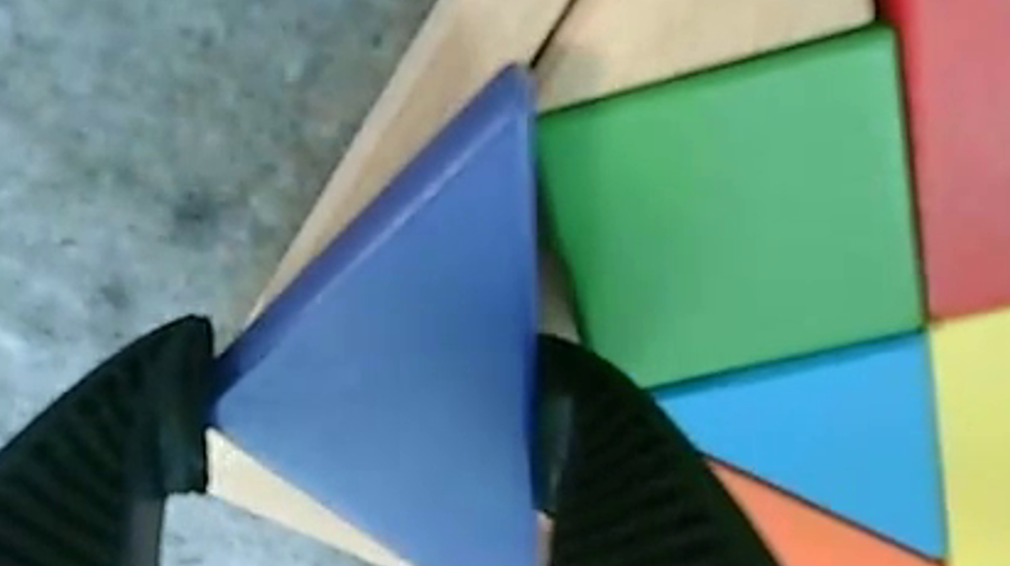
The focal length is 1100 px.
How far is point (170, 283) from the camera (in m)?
0.128
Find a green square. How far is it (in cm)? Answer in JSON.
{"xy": [731, 216], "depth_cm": 11.3}
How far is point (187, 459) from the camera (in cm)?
10.7
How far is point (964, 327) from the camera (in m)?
0.119
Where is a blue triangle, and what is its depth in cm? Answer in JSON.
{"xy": [378, 388], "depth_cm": 11.2}
